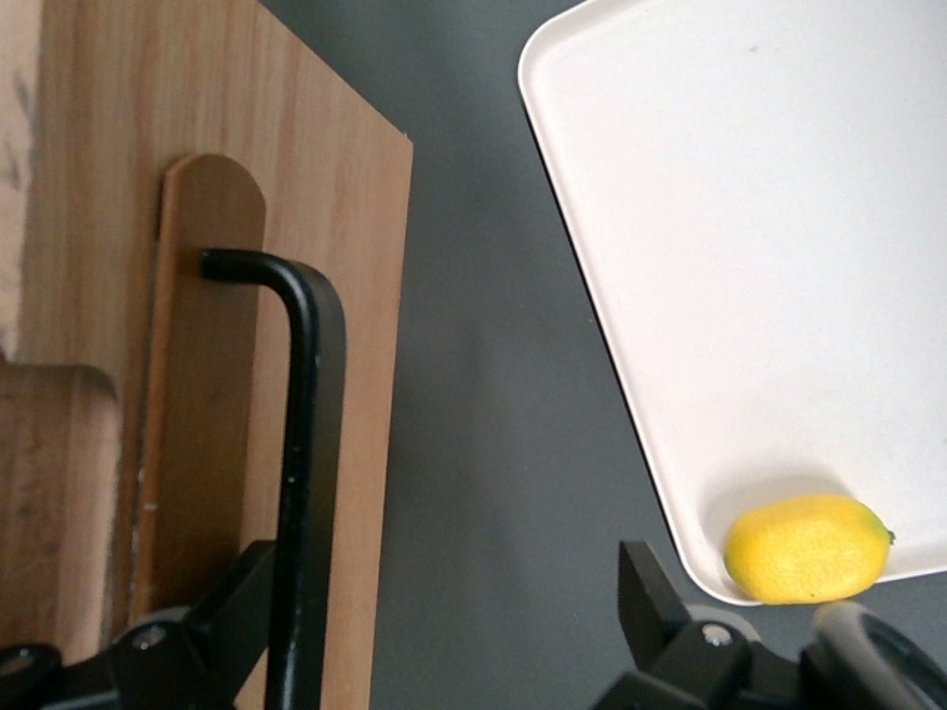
For the lemon at column 807, row 548, the width is 5.5cm.
Of the black bar handle at column 307, row 295 and the lemon at column 807, row 548, the more distant from the viewpoint is the lemon.
A string stretched from the black bar handle at column 307, row 295 to the lemon at column 807, row 548 would measure 29.2cm.
